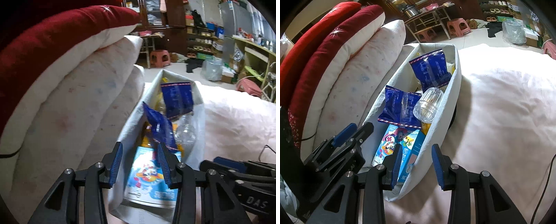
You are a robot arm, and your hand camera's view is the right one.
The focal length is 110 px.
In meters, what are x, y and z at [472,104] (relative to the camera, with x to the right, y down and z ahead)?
(0.118, -0.034, 0.201)

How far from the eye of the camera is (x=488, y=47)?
0.249 meters

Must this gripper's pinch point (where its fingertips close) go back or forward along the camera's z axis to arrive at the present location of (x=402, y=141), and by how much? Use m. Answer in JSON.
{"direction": "forward", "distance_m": 0.070}

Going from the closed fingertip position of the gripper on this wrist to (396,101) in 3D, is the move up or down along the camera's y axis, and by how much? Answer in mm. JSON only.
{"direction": "up", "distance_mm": 75}

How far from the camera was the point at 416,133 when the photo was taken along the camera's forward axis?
7.66 inches

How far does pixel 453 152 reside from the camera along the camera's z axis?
0.602 ft

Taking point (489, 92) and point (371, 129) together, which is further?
point (489, 92)

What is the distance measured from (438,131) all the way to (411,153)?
63 mm

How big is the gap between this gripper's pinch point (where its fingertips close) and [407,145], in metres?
0.062

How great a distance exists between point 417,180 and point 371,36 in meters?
0.380

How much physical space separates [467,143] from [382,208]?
0.174m

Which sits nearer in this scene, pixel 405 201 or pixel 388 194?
pixel 388 194

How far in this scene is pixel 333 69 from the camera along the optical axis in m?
0.166

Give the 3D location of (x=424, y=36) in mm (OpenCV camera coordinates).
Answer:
(130, -1371, 1343)

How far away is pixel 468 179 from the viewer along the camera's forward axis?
61 millimetres

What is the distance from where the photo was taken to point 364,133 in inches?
5.61

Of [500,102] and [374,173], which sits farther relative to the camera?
[500,102]

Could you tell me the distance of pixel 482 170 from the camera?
139 millimetres

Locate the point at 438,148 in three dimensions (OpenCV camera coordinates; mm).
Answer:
(23, 30, 108)

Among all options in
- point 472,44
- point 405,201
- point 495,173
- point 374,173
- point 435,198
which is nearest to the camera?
point 374,173

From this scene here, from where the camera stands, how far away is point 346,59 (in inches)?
7.54

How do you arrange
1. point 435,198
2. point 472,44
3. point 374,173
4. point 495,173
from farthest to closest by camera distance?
point 472,44
point 435,198
point 495,173
point 374,173

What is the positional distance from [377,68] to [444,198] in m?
0.337

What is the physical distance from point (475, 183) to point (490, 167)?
108 mm

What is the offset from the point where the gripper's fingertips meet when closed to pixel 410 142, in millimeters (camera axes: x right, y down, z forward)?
(-12, 4, 59)

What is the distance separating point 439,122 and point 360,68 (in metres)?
0.235

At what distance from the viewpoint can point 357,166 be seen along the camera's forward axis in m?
0.092
